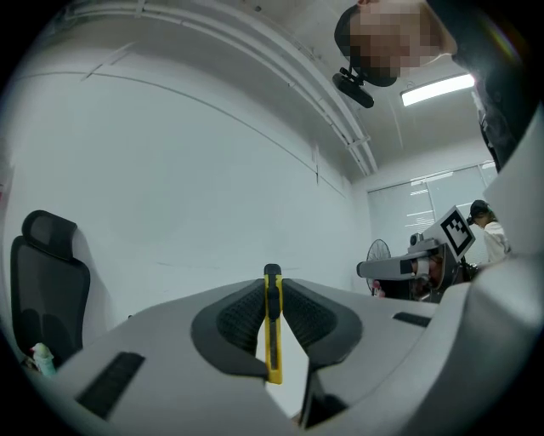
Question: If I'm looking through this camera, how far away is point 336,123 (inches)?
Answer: 49.0 inches

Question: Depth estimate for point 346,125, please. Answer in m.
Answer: 1.330 metres

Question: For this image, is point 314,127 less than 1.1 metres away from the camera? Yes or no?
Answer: No

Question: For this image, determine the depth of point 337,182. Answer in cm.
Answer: 181.8 centimetres

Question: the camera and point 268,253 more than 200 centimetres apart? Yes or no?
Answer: No

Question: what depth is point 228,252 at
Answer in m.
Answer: 0.697 metres

